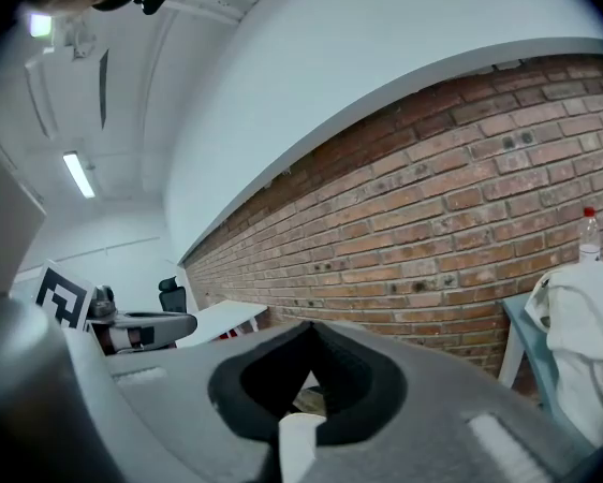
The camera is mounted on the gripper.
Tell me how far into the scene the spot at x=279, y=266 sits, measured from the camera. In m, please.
Looks like 0.911 meters.
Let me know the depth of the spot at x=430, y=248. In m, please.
It's roughly 0.421 meters from the lens.
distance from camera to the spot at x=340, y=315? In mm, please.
It's 693 millimeters away.
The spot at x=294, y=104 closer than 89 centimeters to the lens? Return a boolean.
true
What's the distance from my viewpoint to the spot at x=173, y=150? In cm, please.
Estimated at 180.9 centimeters.
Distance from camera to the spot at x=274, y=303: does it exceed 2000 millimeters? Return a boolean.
false
